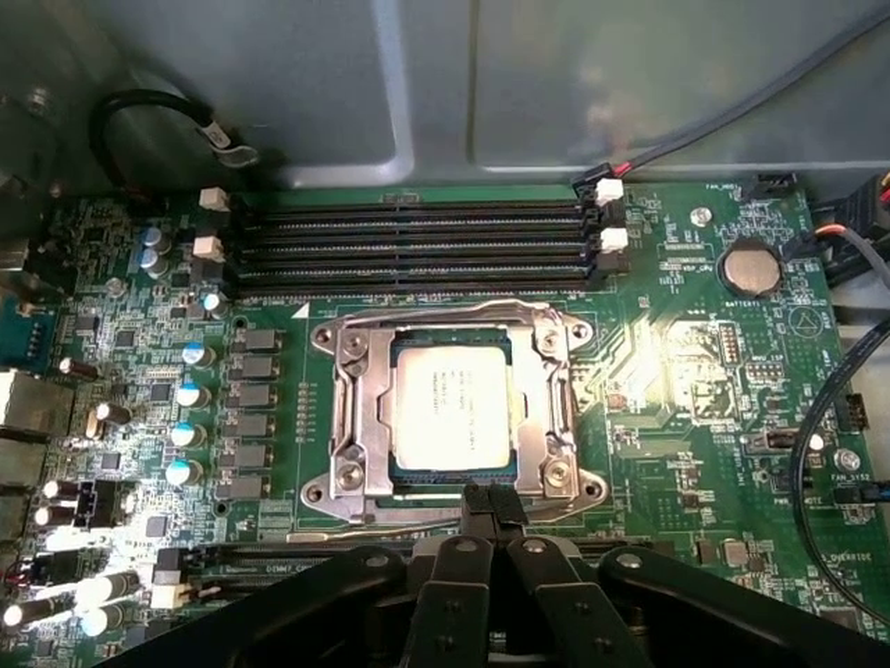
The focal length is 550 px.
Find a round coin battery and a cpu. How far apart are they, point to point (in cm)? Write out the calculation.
Round coin battery: at (751, 269), depth ≈ 20.5 cm
Cpu: at (452, 404), depth ≈ 19.0 cm
Difference in the image plane ≈ 12.3 cm
Depth difference = 20.5 - 19.0 = 1.5 cm
Total distance = sqrt(difference in the image plane^2 + depth difference^2) = sqrt(12.3^2 + 1.5^2) = 12.4 cm
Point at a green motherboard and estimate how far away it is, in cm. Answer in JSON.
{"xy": [682, 419], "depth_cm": 19.4}
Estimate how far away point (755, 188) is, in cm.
21.3
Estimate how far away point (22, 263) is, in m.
0.190
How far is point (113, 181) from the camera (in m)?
0.203
